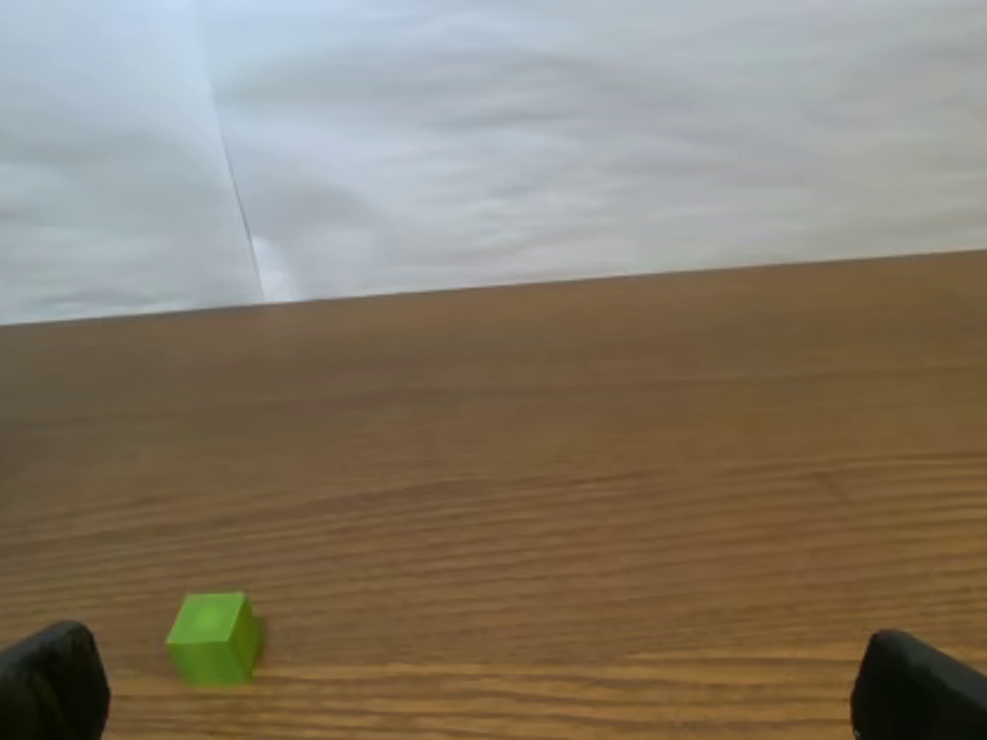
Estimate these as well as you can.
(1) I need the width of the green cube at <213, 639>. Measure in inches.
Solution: Approximately 1.4in.
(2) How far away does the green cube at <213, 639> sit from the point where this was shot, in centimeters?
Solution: Approximately 30.3cm.
